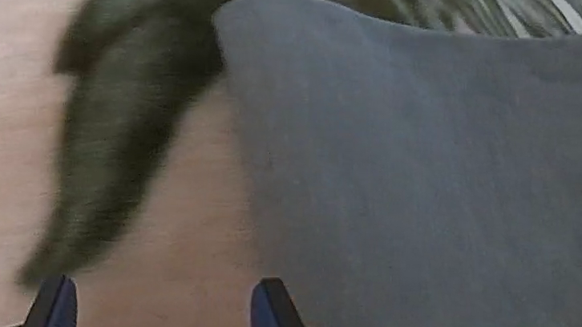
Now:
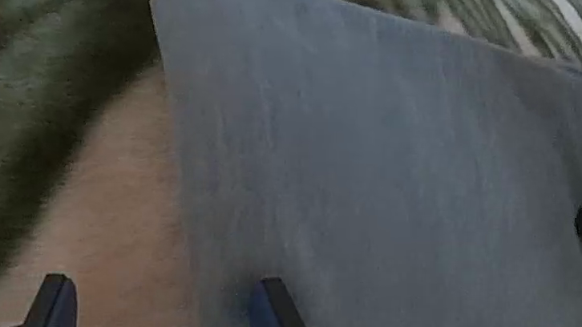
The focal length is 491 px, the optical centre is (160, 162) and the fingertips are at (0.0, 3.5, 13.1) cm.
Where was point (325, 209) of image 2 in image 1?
[359, 192]
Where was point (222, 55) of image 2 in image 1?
[269, 62]
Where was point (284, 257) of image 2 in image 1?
[326, 232]
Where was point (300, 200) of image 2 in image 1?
[338, 184]
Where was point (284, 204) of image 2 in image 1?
[324, 187]
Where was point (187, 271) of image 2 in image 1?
[259, 237]
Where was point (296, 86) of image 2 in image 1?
[331, 85]
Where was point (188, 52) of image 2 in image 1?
[244, 60]
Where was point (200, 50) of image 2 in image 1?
[252, 58]
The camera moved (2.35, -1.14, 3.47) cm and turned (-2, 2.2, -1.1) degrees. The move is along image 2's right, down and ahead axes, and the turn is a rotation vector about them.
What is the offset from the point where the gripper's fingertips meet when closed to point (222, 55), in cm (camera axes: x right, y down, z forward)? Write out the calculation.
Same point in image 1: (269, 62)
Lens distortion: too large to triangulate
Depth ≈ 16.1 cm
Right of the camera = (x - centre x) * depth / focal length = (222 - 160) * 16.1 / 491 = 2.0 cm
Down from the camera = (y - centre y) * depth / focal length = (55 - 162) * 16.1 / 491 = -3.5 cm
From the fingertips = (right, down, depth) - fingertips = (2.0, -3.5, 16.1) - (0.0, 3.5, 13.1) = (2.0, -7.0, 3.0) cm
Between the fingers? no
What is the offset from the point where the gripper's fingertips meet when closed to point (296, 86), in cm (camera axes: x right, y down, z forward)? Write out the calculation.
Same point in image 1: (331, 85)
Lens distortion: too large to triangulate
Depth ≈ 16.3 cm
Right of the camera ≈ 4.7 cm
Down from the camera ≈ -2.6 cm
From the fingertips = (right, down, depth) - fingertips = (4.7, -2.6, 16.3) - (0.0, 3.5, 13.1) = (4.7, -6.1, 3.2) cm
Between the fingers? no
